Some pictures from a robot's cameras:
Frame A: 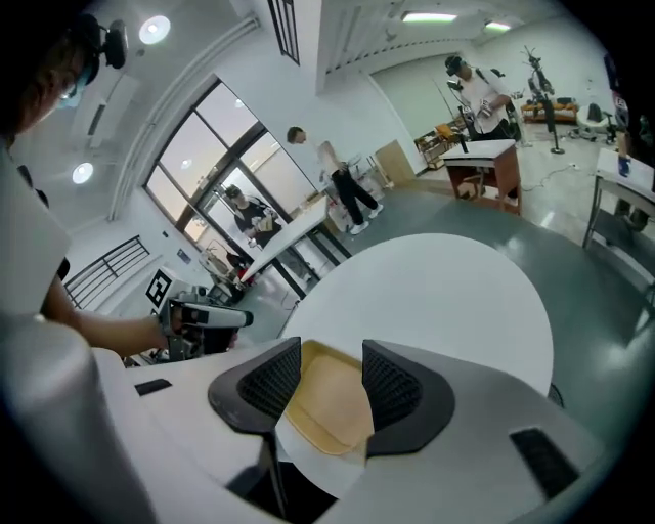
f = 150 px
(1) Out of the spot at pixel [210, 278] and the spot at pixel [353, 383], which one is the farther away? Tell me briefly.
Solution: That would be the spot at pixel [210, 278].
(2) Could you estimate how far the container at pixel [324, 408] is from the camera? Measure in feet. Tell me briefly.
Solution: Around 0.6 ft.
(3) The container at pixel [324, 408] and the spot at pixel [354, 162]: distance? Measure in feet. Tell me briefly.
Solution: 9.9 ft
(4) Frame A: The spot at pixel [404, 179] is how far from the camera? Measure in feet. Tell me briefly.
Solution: Looks like 9.8 ft.
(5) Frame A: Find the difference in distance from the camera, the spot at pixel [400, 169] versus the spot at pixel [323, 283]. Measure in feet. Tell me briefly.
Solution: Something like 8.0 ft.
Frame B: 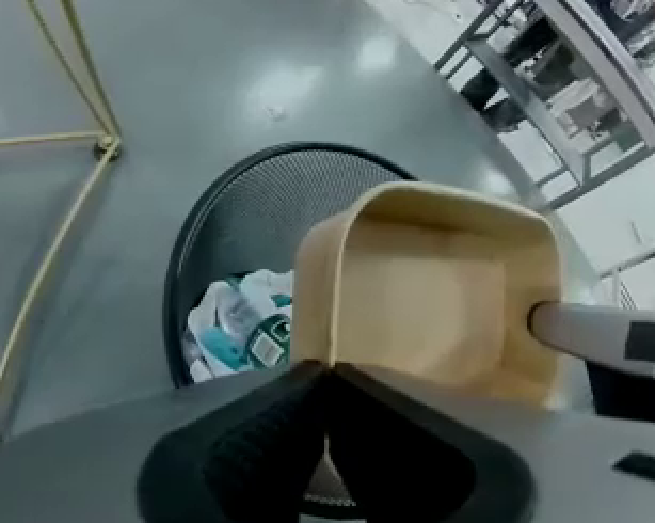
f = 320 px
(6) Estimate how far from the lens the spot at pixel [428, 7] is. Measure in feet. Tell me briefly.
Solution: It's about 6.9 ft away.
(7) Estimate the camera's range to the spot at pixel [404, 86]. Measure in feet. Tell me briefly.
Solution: 2.6 ft.
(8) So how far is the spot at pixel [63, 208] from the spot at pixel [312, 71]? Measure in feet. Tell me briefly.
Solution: The distance is about 1.9 ft.
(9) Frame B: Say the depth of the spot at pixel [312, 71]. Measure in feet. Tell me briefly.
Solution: Depth: 2.1 ft.
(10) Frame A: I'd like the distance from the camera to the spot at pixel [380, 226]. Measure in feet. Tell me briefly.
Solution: Maybe 6.2 ft.
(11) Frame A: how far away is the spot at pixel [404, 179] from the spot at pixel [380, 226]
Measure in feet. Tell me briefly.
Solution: That's roughly 6.8 ft.
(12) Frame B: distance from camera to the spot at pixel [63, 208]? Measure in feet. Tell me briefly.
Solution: Its depth is about 1.2 ft.
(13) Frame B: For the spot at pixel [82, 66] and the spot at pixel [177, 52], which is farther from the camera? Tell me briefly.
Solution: My answer is the spot at pixel [177, 52].
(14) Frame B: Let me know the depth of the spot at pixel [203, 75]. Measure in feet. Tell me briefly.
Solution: That's 1.7 ft.
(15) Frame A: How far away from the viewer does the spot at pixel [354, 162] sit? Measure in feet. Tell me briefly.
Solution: Maybe 7.9 ft.
